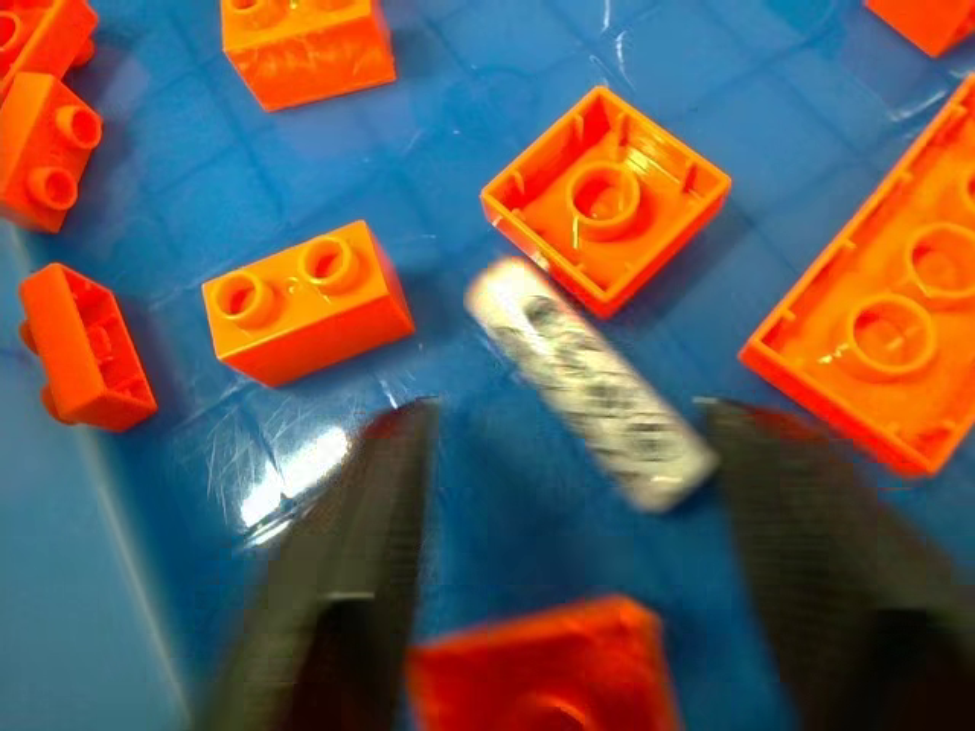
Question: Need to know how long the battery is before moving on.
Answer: roughly 5 cm

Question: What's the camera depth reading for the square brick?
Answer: roughly 12 cm

